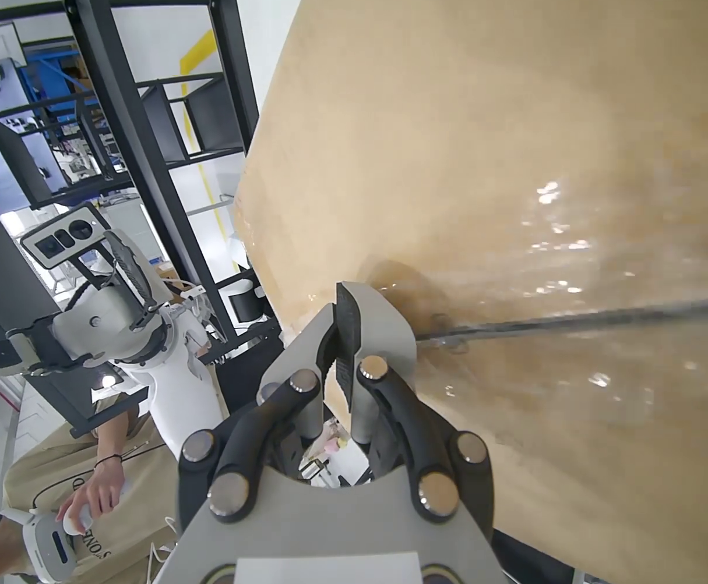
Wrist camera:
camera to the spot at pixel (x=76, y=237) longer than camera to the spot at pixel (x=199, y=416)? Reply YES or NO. NO
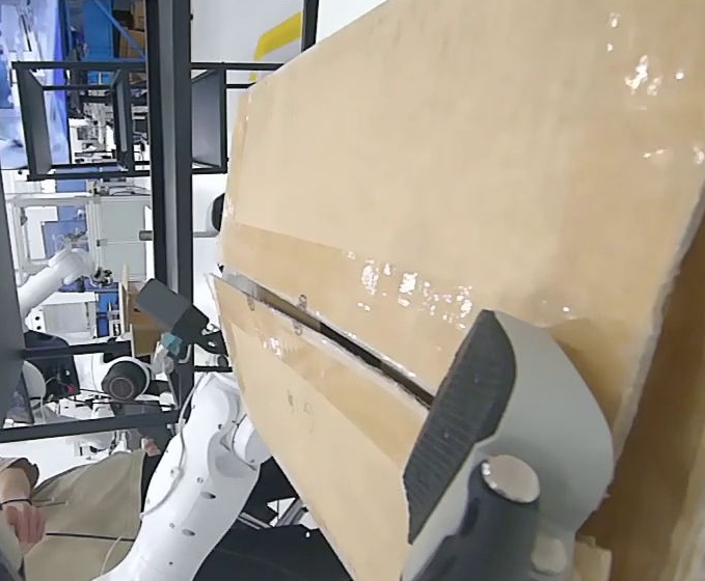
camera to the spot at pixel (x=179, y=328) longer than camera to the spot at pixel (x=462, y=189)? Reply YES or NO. YES
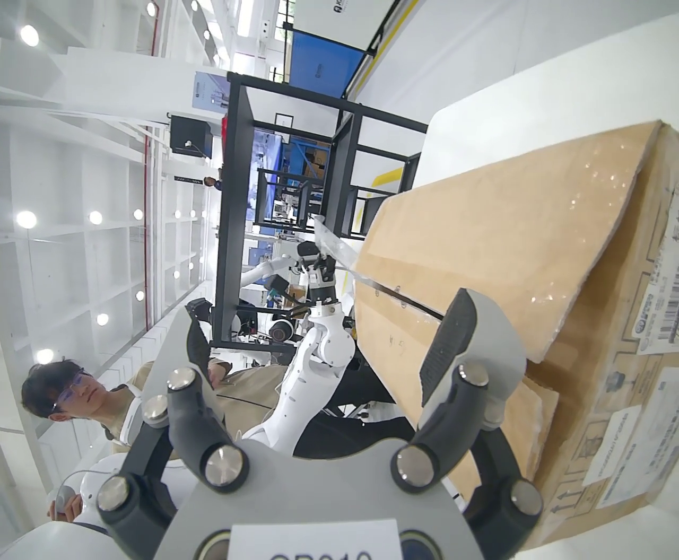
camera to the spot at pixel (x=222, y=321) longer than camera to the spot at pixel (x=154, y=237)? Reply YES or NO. NO
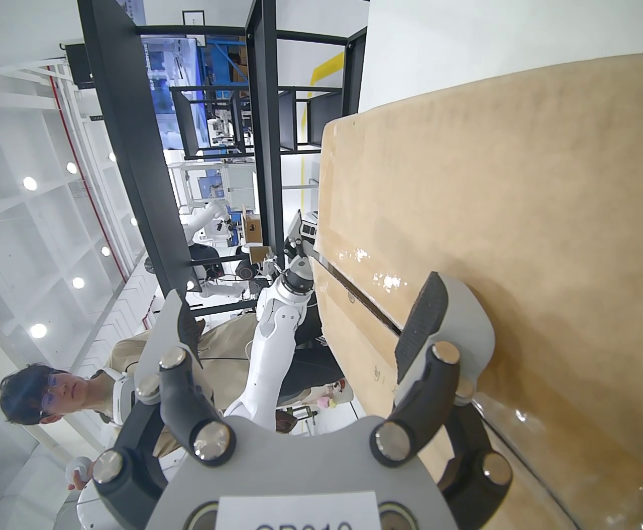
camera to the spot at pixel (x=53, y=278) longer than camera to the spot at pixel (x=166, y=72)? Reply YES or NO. YES
